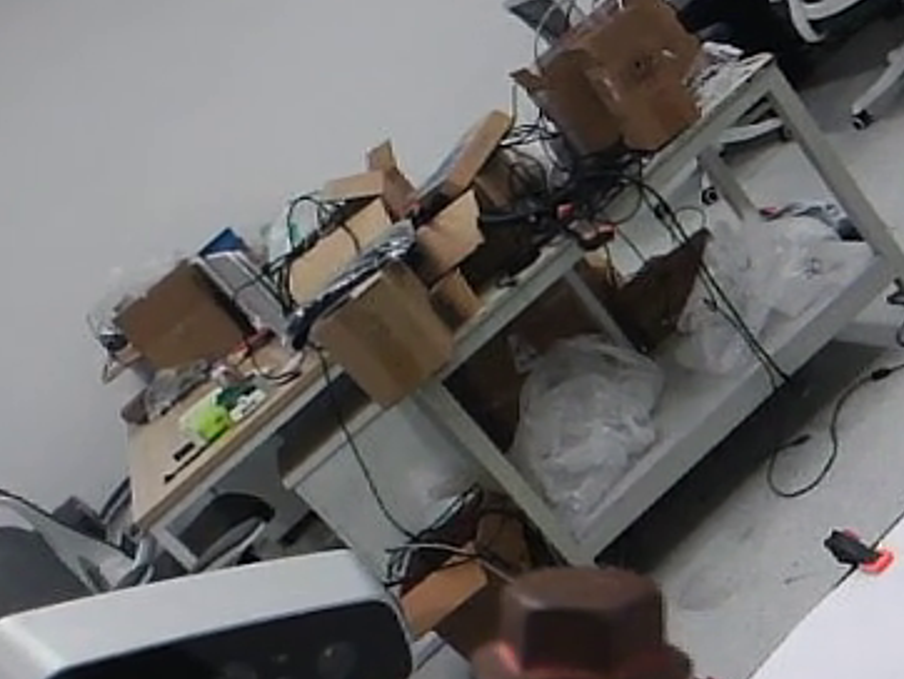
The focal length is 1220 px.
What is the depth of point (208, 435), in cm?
312.5
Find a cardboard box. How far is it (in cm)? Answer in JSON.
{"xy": [385, 335], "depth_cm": 241.9}
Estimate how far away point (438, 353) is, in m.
2.455
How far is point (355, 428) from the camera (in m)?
2.945
